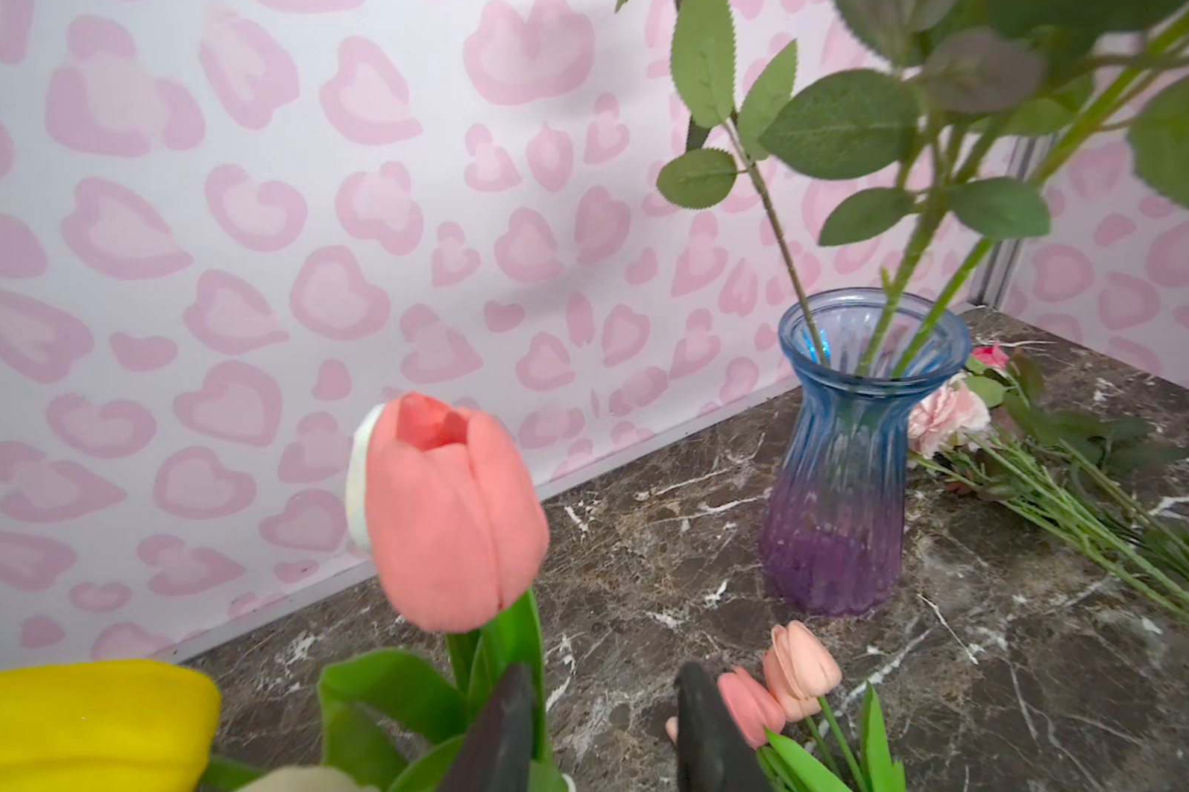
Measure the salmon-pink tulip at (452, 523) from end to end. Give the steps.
Real size: about 4.4 cm
Opposite edges: (385, 406), (502, 610)
Size in the image = sqrt((502 - 385)^2 + (610 - 406)^2) = 235 px
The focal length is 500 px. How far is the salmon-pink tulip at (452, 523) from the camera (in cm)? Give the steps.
Distance from the camera = focal length * real size / size in the image = 500 * 4.4 / 235 = 9.4 cm
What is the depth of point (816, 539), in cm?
35.9
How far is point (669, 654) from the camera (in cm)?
39.2
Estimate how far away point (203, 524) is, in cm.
44.1
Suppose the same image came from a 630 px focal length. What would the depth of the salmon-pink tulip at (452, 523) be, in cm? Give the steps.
Distance from the camera = focal length * real size / size in the image = 630 * 4.4 / 235 = 11.8 cm
